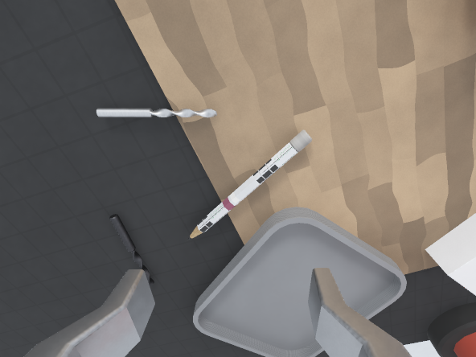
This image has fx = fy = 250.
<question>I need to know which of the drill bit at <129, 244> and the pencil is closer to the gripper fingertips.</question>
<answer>The nearer one: the pencil.</answer>
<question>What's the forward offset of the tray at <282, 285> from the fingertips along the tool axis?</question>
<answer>About 10.4 cm.</answer>
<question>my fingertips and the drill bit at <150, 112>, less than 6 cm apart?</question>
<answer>No.</answer>
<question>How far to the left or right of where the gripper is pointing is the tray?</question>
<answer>Should be 3.8 cm right.</answer>
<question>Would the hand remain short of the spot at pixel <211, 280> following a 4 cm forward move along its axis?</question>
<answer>Yes.</answer>
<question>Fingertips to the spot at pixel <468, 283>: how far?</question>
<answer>23.2 cm.</answer>
